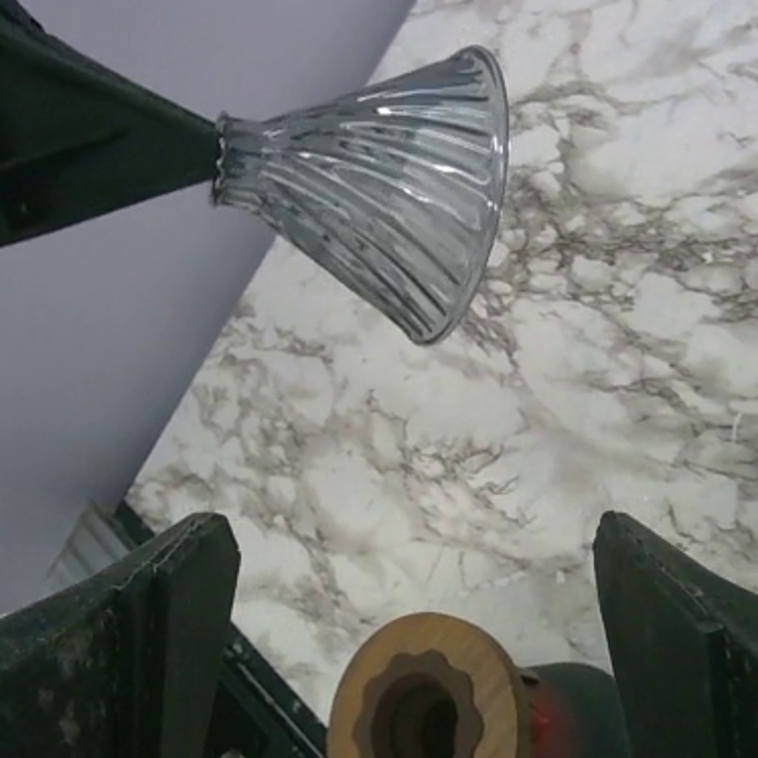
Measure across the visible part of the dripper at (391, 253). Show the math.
Real size ≈ 8.7 cm
Opposite edges: (346, 96), (417, 344)
Size in the image = sqrt((417 - 346)^2 + (344 - 96)^2) = 258 px
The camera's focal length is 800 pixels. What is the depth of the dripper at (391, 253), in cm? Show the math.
Depth = focal length * real size / size in the image = 800 * 8.7 / 258 = 27.0 cm
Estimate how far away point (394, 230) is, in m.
0.265
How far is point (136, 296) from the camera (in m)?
0.796
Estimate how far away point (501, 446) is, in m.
0.549
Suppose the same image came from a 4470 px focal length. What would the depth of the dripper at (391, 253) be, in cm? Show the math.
Depth = focal length * real size / size in the image = 4470 * 8.7 / 258 = 150.7 cm
